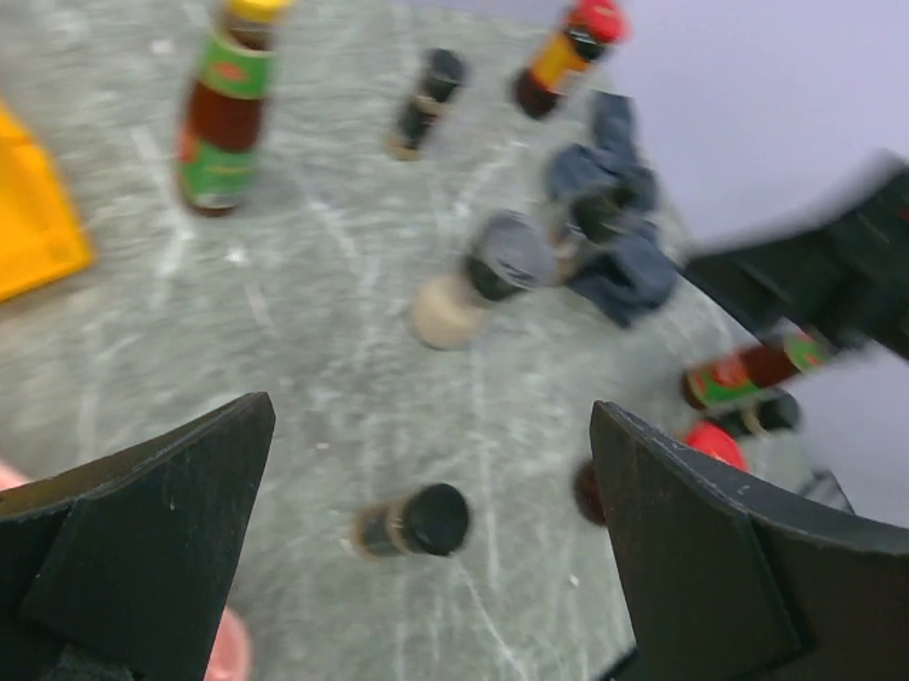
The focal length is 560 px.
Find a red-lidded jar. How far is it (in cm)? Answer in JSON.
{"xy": [594, 24], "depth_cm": 57.2}
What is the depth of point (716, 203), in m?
0.758
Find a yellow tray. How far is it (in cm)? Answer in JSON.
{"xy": [43, 241], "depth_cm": 32.3}
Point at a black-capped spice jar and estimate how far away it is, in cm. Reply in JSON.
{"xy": [443, 74], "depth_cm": 46.1}
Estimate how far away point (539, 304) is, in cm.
57.0
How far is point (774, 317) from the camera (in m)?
0.290
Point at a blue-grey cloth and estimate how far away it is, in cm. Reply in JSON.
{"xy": [629, 280], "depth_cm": 57.5}
